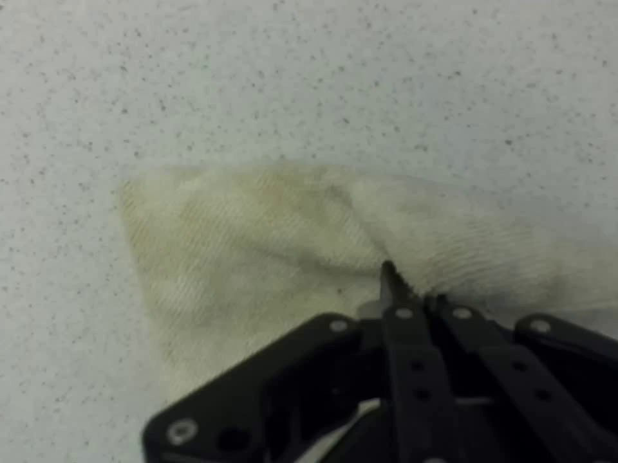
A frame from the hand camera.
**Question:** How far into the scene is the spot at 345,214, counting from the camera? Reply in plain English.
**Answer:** 18.1 cm.

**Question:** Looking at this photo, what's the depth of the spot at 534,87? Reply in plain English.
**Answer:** About 18.1 cm.

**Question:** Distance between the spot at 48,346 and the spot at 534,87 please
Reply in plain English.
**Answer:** Looks like 26.0 cm.

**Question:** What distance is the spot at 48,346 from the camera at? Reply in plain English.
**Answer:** The depth is 24.8 cm.

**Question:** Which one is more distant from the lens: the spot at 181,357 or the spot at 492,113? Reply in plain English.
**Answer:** The spot at 181,357, I'd say.

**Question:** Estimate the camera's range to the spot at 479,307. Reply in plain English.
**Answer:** That's 15.6 cm.

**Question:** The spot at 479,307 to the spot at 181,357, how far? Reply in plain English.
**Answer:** ~13.5 cm

